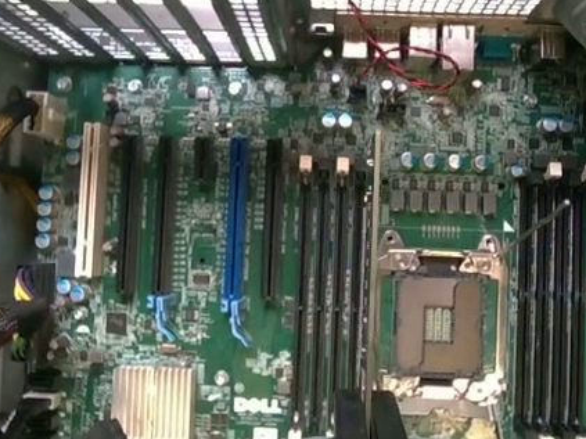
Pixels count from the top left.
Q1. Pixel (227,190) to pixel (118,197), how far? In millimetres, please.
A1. approximately 64 mm

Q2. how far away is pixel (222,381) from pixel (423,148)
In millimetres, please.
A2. approximately 174 mm

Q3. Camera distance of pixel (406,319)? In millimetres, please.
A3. approximately 305 mm

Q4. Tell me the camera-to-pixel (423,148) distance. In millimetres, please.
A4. approximately 308 mm

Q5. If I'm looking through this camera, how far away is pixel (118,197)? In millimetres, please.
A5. approximately 319 mm

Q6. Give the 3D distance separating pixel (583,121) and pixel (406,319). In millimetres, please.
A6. approximately 152 mm

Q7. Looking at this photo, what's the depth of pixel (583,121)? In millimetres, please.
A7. approximately 301 mm

